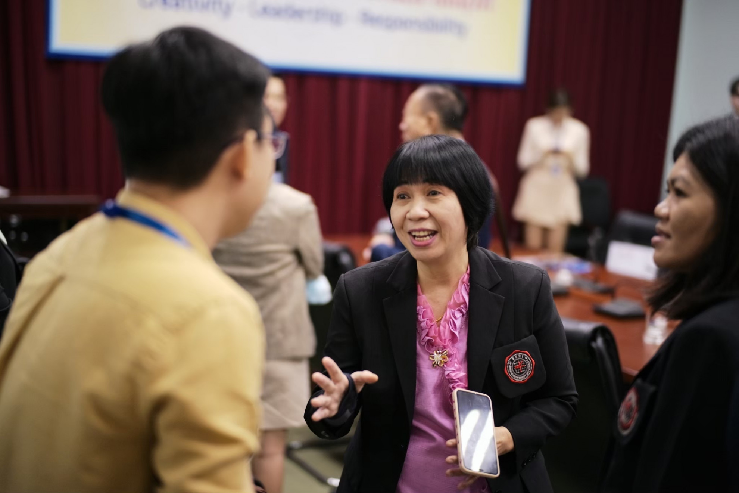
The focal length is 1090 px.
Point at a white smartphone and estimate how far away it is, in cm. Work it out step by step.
Position in the image: (475, 434)
Edges: (468, 390), (482, 475)
Span in pixels = sqrt((482 - 468)^2 + (475 - 390)^2) = 86 px
True span: about 15.1 cm
Distance = focal length * true span / span in pixels = 1090 * 15.1 / 86 = 191.4 cm
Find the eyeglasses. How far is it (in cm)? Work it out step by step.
Position in the image: (272, 138)
Edges: (227, 142), (287, 142)
Span in pixels = 287 - 227 = 60 px
True span: about 9.9 cm
Distance = focal length * true span / span in pixels = 1090 * 9.9 / 60 = 179.8 cm
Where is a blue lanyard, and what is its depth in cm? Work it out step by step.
Position in the image: (142, 220)
Edges: (103, 205), (189, 244)
Span in pixels = sqrt((189 - 103)^2 + (244 - 205)^2) = 94 px
True span: about 13.2 cm
Distance = focal length * true span / span in pixels = 1090 * 13.2 / 94 = 153.1 cm
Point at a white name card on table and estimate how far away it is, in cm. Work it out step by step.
Position in the image: (631, 260)
Edges: (608, 253), (656, 268)
Span in pixels = sqrt((656 - 608)^2 + (268 - 253)^2) = 50 px
True span: about 17.1 cm
Distance = focal length * true span / span in pixels = 1090 * 17.1 / 50 = 372.8 cm
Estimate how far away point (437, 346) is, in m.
2.060
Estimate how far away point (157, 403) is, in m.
1.470
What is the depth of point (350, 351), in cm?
207.5
